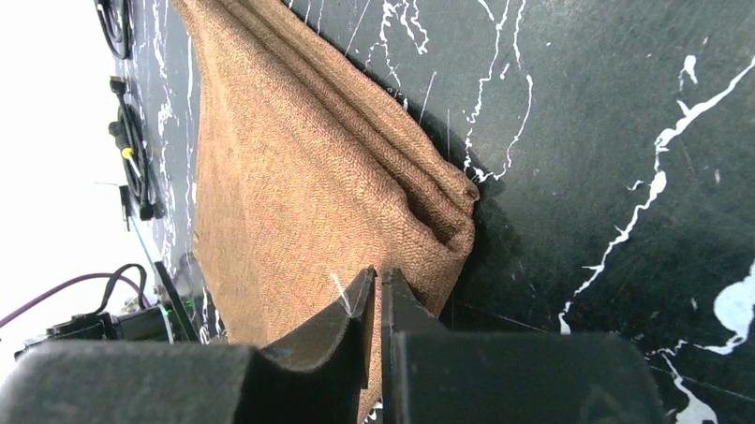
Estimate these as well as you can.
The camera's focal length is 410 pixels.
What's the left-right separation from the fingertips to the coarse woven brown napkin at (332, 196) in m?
Left by 0.019 m.
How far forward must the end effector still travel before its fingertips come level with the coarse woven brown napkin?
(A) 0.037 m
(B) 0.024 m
(A)
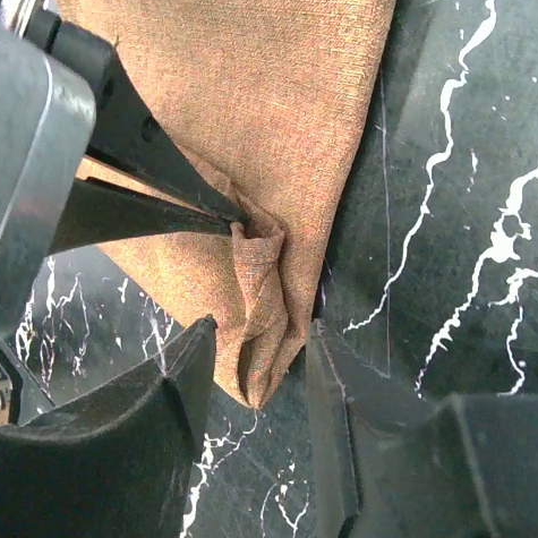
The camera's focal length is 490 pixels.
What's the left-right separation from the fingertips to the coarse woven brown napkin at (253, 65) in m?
Left by 0.003 m.
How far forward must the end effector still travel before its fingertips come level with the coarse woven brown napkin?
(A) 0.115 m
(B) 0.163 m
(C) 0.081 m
(A)
